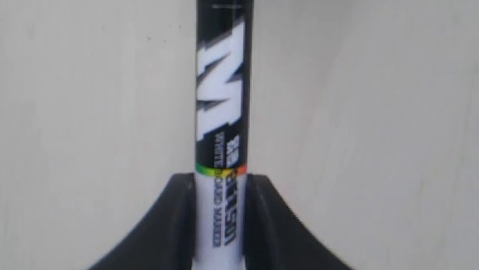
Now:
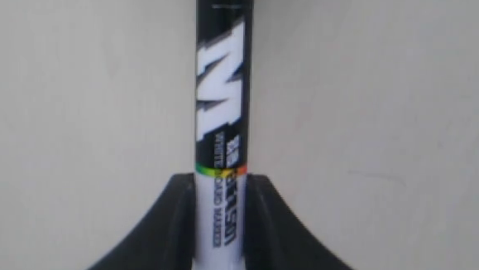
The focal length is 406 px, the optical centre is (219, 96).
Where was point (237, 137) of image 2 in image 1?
moved
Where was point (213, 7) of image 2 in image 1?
moved
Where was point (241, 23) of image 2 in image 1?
moved
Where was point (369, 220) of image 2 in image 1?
out of view
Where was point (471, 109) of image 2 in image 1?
out of view
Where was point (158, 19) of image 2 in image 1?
out of view
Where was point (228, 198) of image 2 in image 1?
moved
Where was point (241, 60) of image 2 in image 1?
moved
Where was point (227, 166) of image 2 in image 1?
moved
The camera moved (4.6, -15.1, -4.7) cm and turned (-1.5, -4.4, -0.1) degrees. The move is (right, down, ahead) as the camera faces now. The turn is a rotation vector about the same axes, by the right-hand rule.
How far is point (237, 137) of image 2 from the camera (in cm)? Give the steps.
In image 1: it moved, so can't triangulate
Estimated depth: about 9.4 cm
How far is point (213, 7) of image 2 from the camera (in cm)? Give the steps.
In image 1: it moved, so can't triangulate
Estimated depth: about 8.5 cm
